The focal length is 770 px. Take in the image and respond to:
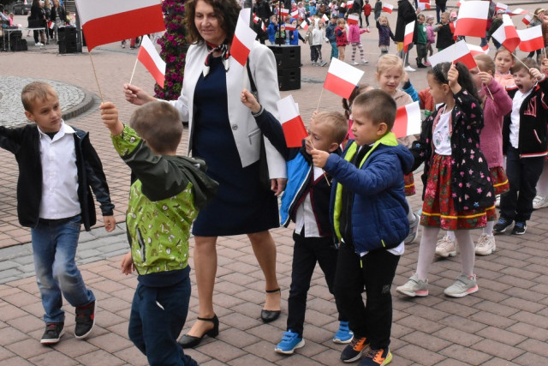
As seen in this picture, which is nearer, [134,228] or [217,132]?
[134,228]

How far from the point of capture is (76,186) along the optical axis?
15.0 ft

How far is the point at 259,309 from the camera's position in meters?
5.12

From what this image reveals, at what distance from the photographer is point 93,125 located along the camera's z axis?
40.9 ft

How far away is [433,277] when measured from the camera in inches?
223

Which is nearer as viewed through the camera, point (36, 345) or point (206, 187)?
point (206, 187)

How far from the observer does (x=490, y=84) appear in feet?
18.0

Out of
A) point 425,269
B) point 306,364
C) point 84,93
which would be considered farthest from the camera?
point 84,93

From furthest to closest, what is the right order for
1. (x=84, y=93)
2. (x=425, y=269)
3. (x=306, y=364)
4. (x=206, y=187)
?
1. (x=84, y=93)
2. (x=425, y=269)
3. (x=306, y=364)
4. (x=206, y=187)

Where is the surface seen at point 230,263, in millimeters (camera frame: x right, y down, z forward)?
(-332, 622, 6015)

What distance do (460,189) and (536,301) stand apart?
0.92m

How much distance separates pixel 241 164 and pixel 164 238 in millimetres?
974

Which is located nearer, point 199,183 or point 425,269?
point 199,183

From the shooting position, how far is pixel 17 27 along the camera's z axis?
30.2 metres

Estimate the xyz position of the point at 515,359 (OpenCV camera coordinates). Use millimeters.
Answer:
(1354, 987, 4282)

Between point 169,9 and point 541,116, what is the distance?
24.0 feet

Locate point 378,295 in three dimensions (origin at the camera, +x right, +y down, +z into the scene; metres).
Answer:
(0.56, 0.60, 4.09)

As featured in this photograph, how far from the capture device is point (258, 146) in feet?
14.3

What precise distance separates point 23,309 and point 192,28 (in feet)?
7.25

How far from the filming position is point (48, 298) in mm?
4594

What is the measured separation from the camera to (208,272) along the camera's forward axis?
4.50 metres

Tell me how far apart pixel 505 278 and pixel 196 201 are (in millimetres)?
2960

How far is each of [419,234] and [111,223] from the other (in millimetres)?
3180
